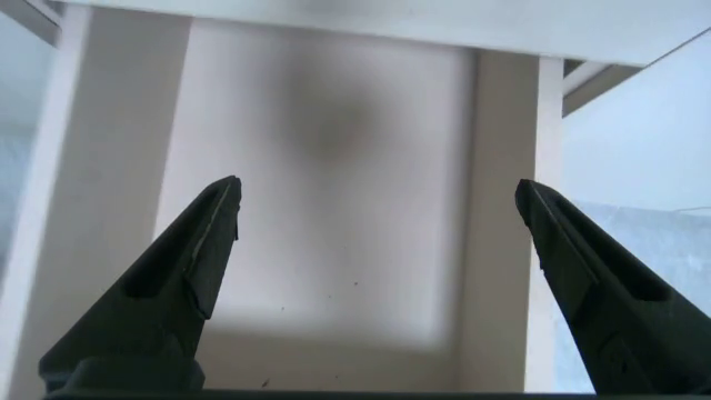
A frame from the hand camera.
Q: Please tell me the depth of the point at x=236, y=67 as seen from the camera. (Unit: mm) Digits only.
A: 387
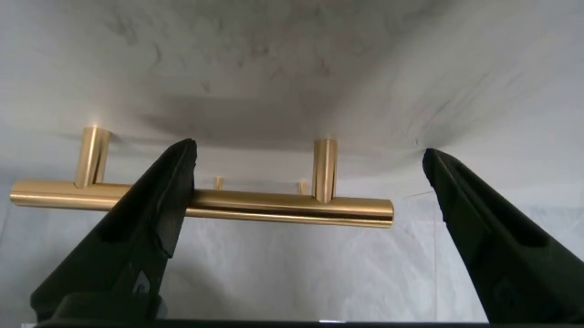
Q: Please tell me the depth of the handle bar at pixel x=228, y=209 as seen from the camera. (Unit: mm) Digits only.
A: 122
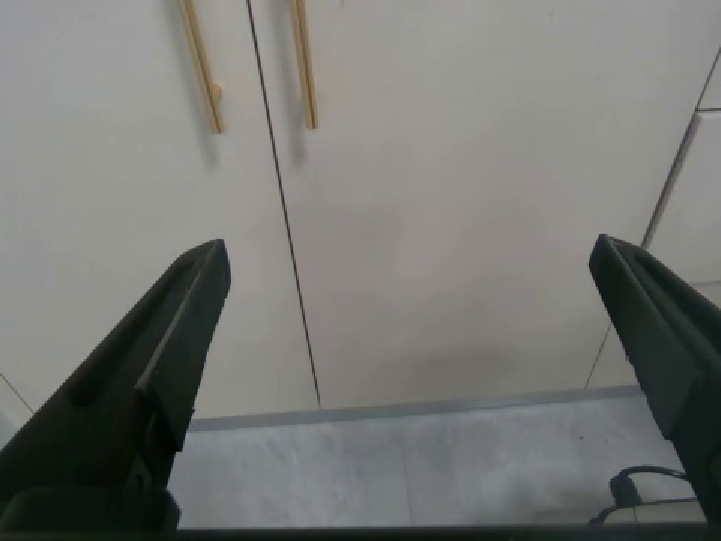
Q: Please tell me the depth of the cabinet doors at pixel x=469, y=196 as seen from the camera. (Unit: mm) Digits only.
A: 502
